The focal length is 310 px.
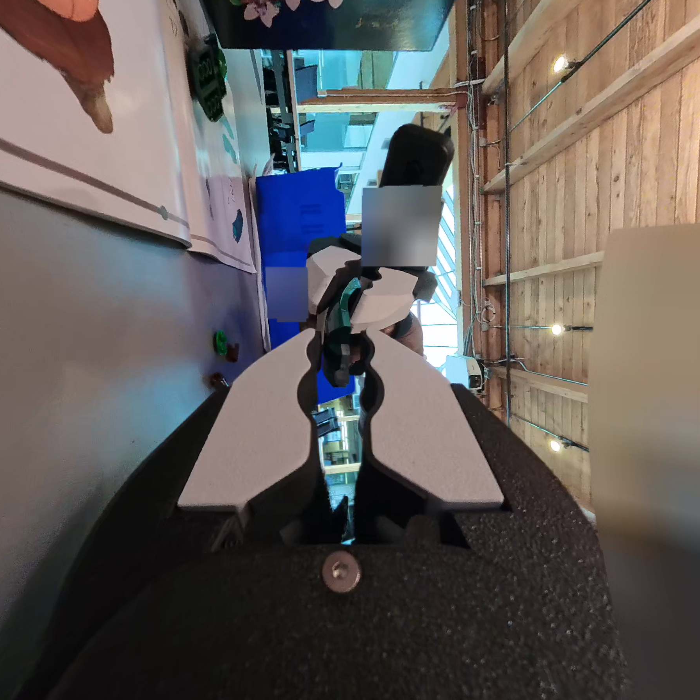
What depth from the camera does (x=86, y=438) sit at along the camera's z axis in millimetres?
79

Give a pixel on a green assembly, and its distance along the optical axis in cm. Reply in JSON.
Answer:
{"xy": [209, 84], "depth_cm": 18.0}

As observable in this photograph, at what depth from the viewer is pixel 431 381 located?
96mm

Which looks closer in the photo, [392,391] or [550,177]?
[392,391]

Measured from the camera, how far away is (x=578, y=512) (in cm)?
6.2

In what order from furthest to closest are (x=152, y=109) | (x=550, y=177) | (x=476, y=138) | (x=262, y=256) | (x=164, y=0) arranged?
(x=476, y=138) → (x=550, y=177) → (x=262, y=256) → (x=164, y=0) → (x=152, y=109)

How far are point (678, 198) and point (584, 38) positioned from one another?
74.77 inches

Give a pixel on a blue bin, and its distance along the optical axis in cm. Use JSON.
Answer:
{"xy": [299, 221], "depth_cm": 37.6}

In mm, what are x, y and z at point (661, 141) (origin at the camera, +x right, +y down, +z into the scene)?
(2316, -1557, 2436)

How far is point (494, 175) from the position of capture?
433.9cm

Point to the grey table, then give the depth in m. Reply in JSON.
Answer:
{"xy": [88, 343], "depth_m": 0.083}

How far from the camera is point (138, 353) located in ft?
0.349

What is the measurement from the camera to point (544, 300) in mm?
3716

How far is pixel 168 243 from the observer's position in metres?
0.137

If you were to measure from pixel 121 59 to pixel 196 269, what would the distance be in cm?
8.6

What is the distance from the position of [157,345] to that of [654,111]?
3.791 meters

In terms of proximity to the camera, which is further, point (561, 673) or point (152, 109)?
point (152, 109)

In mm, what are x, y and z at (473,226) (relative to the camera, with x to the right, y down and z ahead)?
(1674, -1686, 4374)

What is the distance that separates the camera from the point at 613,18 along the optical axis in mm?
2722

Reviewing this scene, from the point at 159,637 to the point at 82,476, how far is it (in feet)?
0.178
